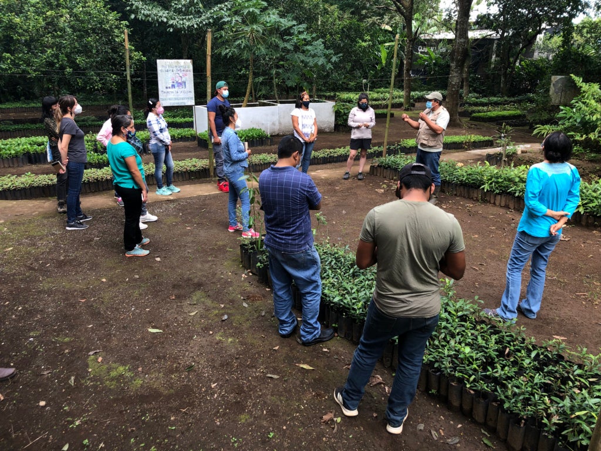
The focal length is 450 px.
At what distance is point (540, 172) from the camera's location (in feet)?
13.3

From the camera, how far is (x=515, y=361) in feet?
11.1

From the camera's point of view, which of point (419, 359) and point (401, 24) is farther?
point (401, 24)

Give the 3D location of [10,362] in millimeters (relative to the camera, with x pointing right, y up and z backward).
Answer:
(-2408, -1137, -3703)

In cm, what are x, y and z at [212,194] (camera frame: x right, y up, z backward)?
(-168, 60, -850)

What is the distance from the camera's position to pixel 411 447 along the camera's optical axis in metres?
2.96

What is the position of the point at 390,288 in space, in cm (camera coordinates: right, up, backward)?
(54, -38, -270)

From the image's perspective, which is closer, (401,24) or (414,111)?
(414,111)

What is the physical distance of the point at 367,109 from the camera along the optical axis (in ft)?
29.3

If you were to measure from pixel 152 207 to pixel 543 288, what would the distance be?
5.94 m

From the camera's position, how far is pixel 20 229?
6.47 metres

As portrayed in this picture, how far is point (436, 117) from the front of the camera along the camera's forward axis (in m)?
7.15

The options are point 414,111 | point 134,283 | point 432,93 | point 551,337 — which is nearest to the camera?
point 551,337

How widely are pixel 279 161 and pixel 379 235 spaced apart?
143 centimetres

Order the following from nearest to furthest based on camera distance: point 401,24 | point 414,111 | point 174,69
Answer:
point 174,69
point 414,111
point 401,24

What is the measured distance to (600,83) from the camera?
49.3 feet

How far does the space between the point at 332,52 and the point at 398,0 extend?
197 inches

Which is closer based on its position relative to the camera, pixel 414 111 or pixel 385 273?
pixel 385 273

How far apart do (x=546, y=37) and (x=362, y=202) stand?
3277 cm

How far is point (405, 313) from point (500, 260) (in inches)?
147

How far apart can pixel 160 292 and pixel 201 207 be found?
308cm

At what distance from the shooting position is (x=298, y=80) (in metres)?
16.9

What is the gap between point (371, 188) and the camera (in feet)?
29.5
